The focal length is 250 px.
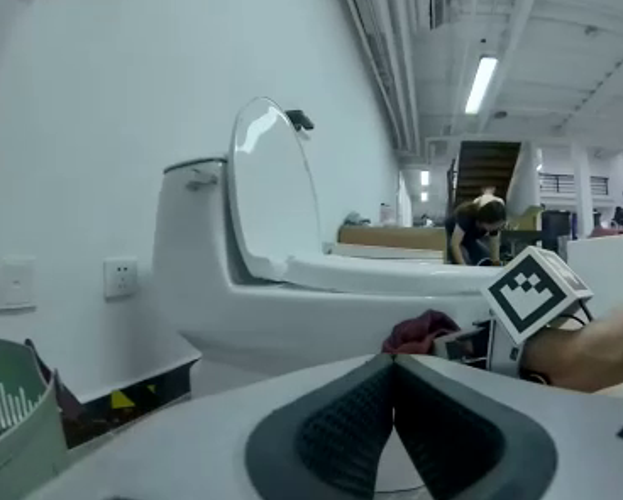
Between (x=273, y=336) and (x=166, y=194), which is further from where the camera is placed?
(x=166, y=194)

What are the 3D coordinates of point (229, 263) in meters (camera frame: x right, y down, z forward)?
(-0.138, 0.023, 0.446)

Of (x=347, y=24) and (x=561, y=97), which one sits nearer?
(x=347, y=24)

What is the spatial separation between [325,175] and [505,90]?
3286 mm

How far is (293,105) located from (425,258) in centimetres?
104.4

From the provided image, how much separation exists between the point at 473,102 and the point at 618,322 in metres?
3.78

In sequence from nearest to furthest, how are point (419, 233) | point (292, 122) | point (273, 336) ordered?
point (273, 336) → point (292, 122) → point (419, 233)

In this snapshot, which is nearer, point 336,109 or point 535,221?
point 336,109

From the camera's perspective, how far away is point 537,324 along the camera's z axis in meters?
0.15

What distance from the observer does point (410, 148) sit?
432.4cm

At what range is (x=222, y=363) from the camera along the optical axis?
1.640 ft

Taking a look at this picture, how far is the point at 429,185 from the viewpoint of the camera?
486.3 cm

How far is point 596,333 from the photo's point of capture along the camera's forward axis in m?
0.12

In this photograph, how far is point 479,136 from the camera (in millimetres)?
3629

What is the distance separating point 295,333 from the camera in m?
0.38

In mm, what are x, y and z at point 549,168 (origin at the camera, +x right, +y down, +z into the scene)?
(4130, -1441, 3136)

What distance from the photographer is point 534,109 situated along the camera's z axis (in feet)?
8.66

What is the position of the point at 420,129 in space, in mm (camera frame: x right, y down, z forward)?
(1856, -2170, 3991)

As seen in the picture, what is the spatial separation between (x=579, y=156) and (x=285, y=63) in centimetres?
493.8

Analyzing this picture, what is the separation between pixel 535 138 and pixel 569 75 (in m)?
1.50

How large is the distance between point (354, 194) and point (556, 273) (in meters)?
2.27

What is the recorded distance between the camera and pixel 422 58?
248.4cm

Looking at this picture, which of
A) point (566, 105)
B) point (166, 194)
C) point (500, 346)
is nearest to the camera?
point (500, 346)
